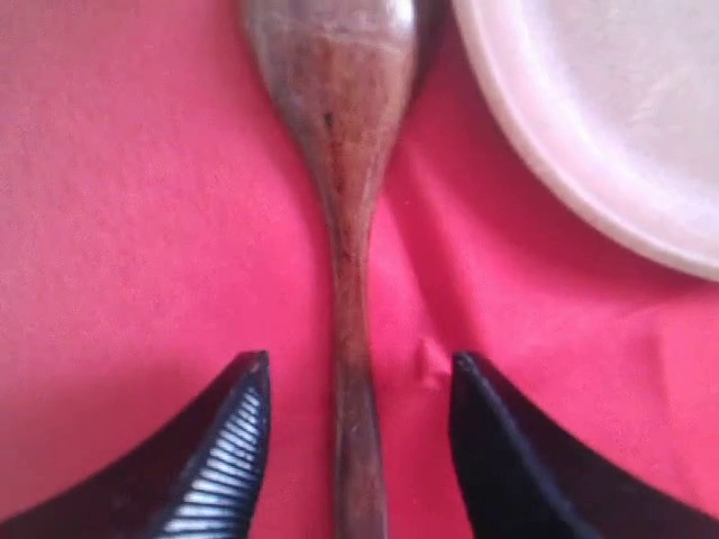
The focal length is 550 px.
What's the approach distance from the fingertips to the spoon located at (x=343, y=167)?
0.015 meters in the pointing direction.
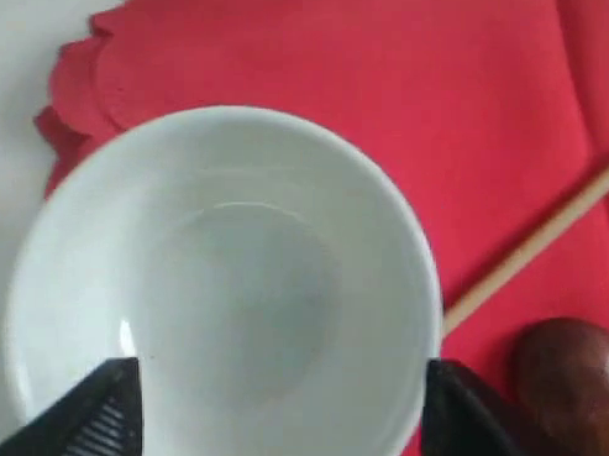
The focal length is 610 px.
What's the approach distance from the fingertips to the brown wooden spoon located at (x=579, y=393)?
0.076 meters in the pointing direction.
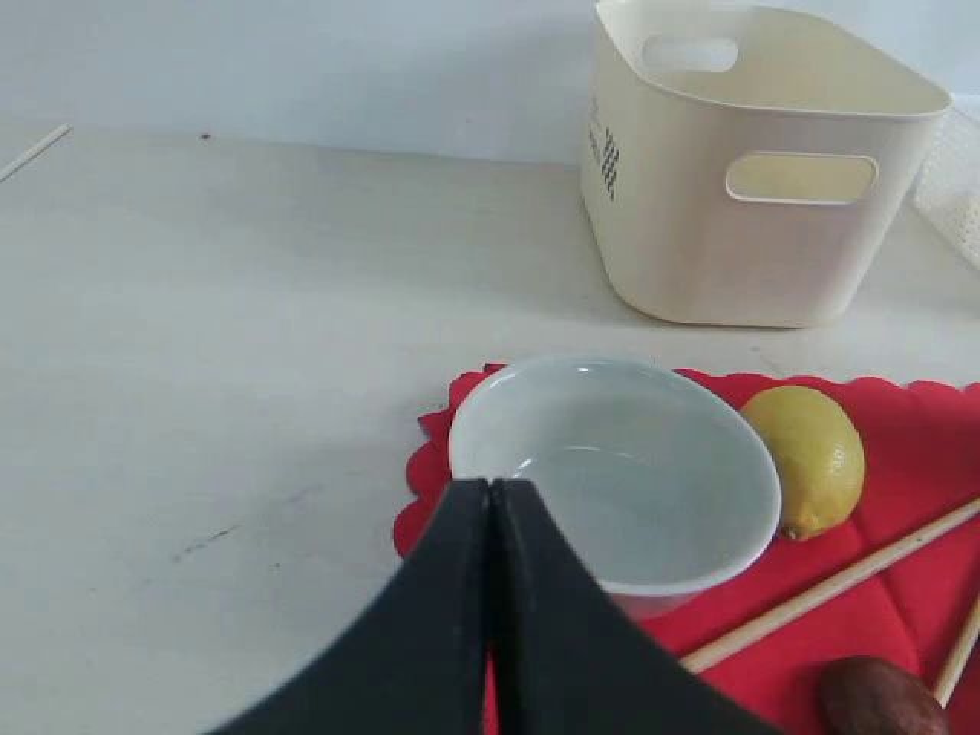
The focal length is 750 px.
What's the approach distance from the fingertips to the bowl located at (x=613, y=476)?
0.195 meters in the pointing direction.
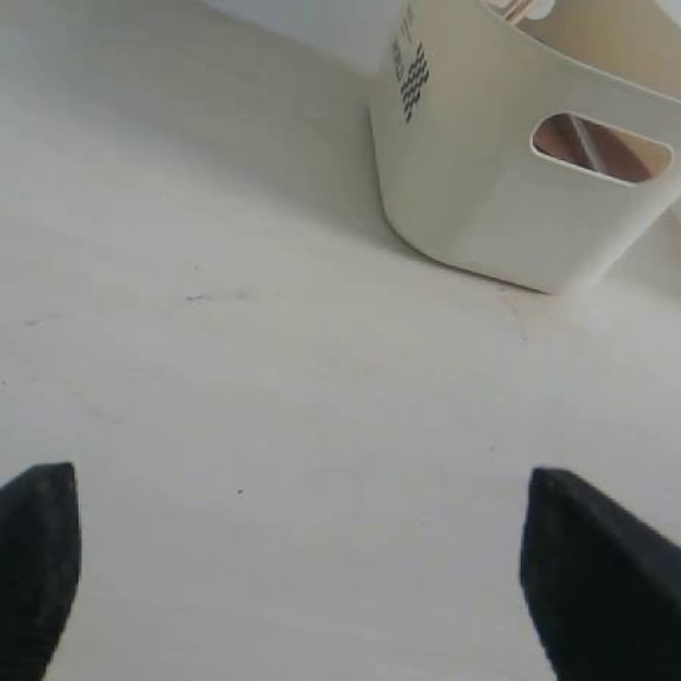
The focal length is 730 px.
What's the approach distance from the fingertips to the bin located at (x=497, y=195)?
0.308 meters in the pointing direction.
